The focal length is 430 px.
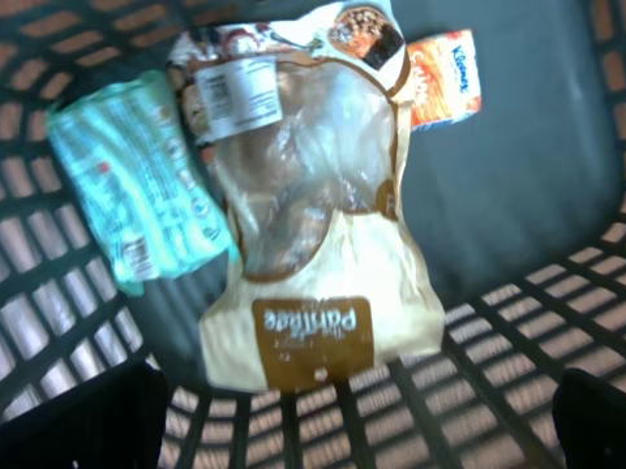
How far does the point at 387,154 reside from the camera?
0.237 m

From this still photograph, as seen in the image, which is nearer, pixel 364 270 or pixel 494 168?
pixel 364 270

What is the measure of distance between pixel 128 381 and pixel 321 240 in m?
0.152

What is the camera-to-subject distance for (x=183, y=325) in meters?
0.302

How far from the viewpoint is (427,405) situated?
0.732 feet

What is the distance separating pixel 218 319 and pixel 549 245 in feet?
0.805

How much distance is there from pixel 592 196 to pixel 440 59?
0.537 feet

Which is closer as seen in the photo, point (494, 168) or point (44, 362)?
point (44, 362)

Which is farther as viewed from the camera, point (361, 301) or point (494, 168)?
point (494, 168)

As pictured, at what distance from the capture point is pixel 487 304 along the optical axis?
284mm

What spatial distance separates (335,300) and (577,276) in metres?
0.169

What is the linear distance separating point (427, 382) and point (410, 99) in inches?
6.58

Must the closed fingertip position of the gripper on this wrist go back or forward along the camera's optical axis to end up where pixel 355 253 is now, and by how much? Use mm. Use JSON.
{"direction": "forward", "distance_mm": 135}

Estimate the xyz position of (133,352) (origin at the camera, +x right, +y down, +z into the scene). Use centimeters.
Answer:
(-10.9, 7.2, 27.0)

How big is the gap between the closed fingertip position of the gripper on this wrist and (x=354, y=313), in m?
0.145

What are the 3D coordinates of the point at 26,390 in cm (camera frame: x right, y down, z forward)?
(-12.0, 6.6, 18.9)

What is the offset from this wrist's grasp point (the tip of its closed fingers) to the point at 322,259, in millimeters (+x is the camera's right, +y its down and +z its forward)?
(-3, -20, 138)

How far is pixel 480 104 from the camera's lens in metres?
0.291

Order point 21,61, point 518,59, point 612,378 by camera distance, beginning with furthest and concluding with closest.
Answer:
1. point 518,59
2. point 21,61
3. point 612,378

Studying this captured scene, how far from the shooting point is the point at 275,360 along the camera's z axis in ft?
0.854

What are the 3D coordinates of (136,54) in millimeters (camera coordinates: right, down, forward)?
(-102, -105, 257)

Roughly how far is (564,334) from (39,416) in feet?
0.803

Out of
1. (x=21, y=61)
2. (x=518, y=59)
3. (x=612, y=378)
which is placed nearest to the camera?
(x=612, y=378)

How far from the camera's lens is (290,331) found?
0.250 meters

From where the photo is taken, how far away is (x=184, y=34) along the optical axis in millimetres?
251

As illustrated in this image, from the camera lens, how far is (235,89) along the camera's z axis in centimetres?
24.3

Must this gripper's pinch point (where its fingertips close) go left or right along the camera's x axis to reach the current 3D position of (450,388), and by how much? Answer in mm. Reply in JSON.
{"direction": "right", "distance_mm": 67}
